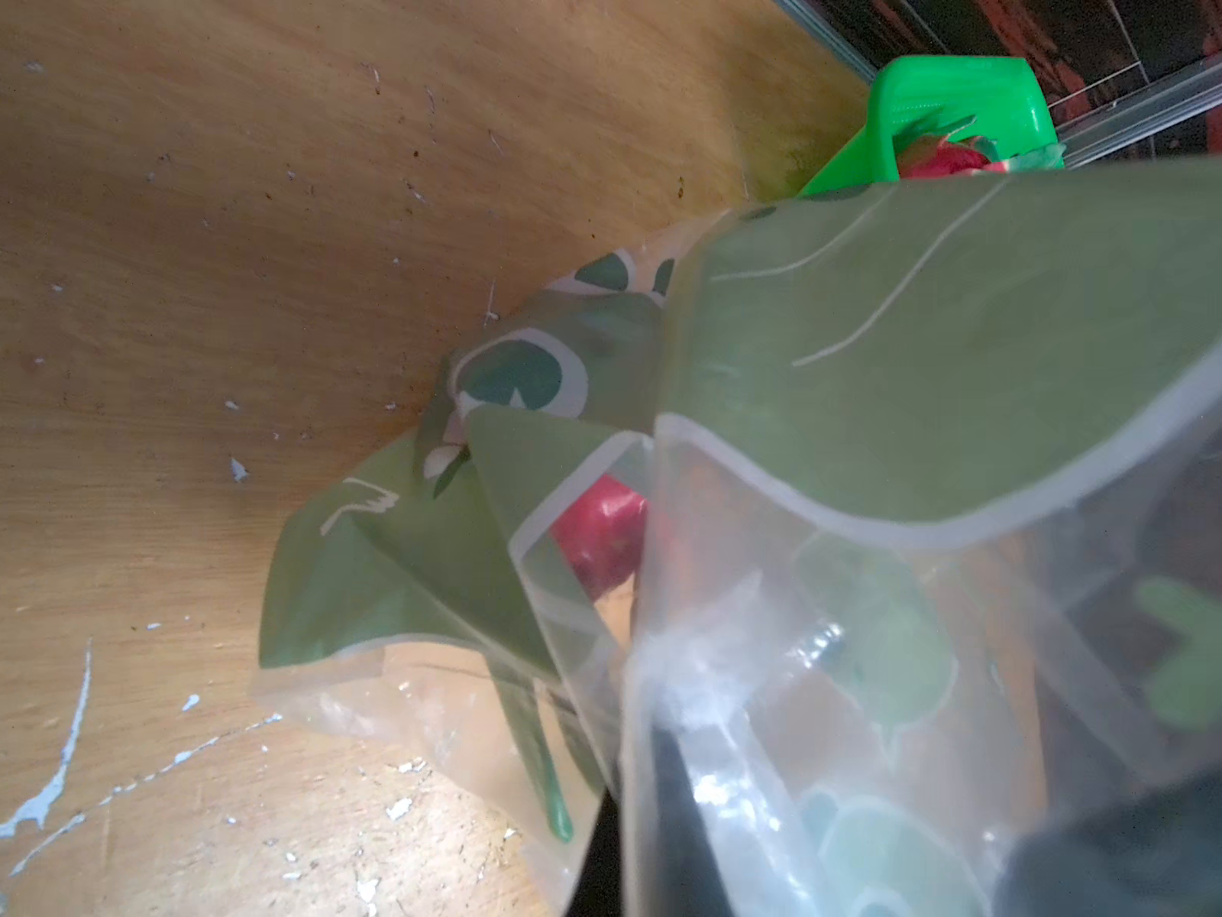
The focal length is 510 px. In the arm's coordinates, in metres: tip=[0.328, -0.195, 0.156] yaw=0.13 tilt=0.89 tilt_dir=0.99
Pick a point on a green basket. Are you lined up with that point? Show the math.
Green basket: pixel (927, 93)
Going straight down, the gripper lands at: (413, 649)
Gap right in the picture ≈ 0.276 m
Gap up in the picture ≈ 0.318 m
Picture right, in the arm's axes = (cos(yaw), sin(yaw)) = (cos(0.13), sin(0.13)) = (0.992, 0.130)
Picture up, in the arm's axes = (-sin(yaw), cos(yaw)) = (-0.130, 0.992)
Move = gap right * picture right + gap up * picture up = 0.276 * (0.992, 0.130) + 0.318 * (-0.130, 0.992) = (0.232, 0.351) m
Goal = tip + move = (0.328, -0.195) + (0.232, 0.351) = (0.560, 0.156) m
Length of the move = sqrt(0.232^2 + 0.351^2) = 0.421 m
Lined up (within 0.02 m)? 0.421 >= 0.02, so no
